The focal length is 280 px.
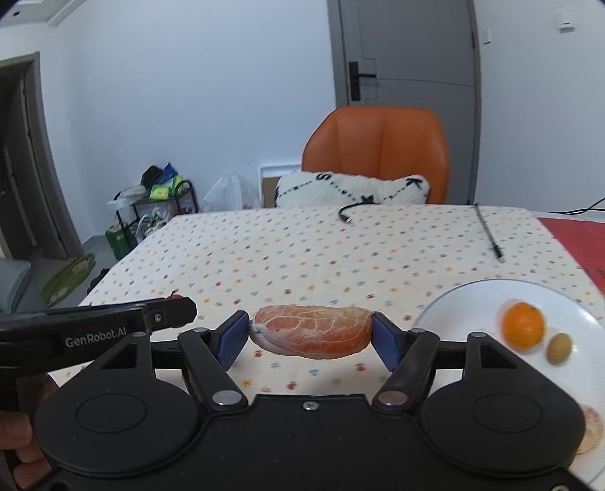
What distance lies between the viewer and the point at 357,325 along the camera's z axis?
0.391 ft

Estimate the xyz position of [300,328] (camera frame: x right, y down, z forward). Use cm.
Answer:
(-0.5, 3.4, 11.7)

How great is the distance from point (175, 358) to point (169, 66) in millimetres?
1973

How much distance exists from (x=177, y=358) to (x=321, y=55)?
166.6cm

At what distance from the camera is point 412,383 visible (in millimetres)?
62

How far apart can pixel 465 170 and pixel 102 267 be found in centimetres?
271.0

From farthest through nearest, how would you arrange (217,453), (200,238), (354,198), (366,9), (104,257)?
(104,257)
(366,9)
(354,198)
(200,238)
(217,453)

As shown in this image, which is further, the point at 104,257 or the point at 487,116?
the point at 104,257

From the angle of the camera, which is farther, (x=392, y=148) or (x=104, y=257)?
(x=104, y=257)

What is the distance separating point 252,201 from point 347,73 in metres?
0.930

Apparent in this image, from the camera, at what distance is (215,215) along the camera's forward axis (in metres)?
0.517

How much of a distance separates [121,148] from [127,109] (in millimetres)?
308

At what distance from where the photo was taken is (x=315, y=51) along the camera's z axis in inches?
51.26

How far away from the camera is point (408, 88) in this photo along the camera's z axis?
1.338 meters

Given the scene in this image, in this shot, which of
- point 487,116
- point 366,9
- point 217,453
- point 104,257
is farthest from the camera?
point 104,257

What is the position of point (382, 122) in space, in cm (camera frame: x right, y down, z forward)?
(22.8, -40.5, 81.9)

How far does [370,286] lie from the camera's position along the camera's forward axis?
0.297 metres

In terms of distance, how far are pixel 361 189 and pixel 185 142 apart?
1395 millimetres

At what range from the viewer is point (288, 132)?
156.8 cm

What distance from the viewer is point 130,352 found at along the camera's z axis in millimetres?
72

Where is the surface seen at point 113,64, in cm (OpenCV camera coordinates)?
(-144.0, -134.9, 133.3)

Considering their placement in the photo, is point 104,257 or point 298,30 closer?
point 298,30

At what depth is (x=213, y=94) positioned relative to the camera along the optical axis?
147.0 cm
